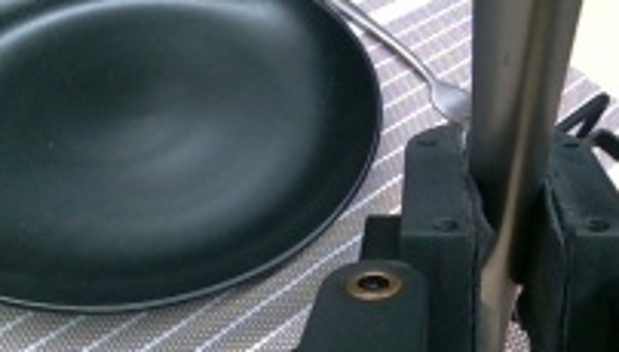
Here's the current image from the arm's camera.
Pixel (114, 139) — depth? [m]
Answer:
0.316 m
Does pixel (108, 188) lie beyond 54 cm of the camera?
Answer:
No
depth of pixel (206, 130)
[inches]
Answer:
12.6 in
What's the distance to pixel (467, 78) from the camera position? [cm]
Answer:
36.0 cm
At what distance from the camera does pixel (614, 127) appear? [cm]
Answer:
34.6 cm
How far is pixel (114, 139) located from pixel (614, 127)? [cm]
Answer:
25.4 cm
